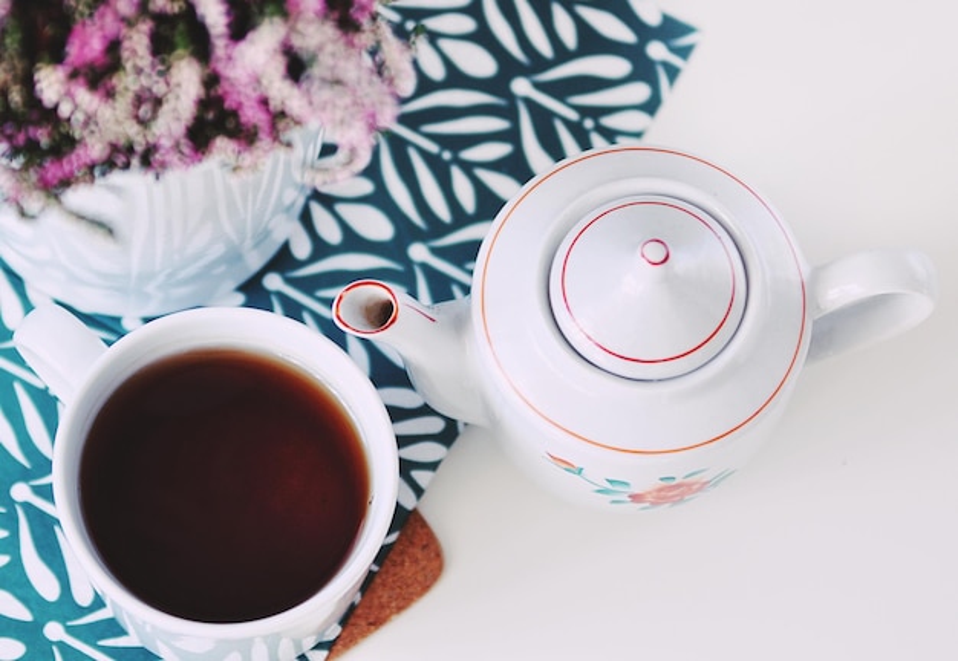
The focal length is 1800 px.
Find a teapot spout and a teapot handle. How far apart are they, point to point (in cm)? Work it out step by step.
Teapot spout: pixel (418, 343), depth ≈ 70.8 cm
Teapot handle: pixel (868, 299), depth ≈ 72.8 cm
Difference in the image plane ≈ 18.2 cm
Depth difference = 72.8 - 70.8 = 2.0 cm
Straight-line distance = √(difference in the image plane² + depth difference²) = √(18.2² + 2.0²) = 18.3 cm
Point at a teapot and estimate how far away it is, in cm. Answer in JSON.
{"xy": [635, 325], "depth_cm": 66.4}
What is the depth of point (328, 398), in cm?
74.9
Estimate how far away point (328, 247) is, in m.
0.843
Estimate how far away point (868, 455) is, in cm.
84.7
